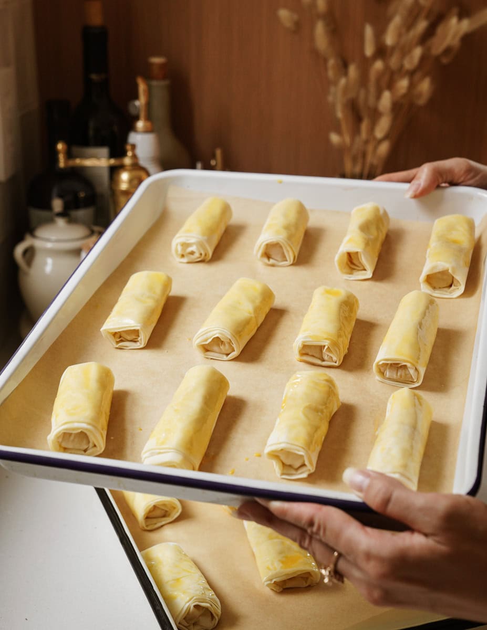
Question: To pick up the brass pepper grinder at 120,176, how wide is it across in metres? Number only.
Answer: 0.13

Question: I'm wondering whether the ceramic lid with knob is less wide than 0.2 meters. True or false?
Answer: True.

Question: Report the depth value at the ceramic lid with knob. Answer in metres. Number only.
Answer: 1.52

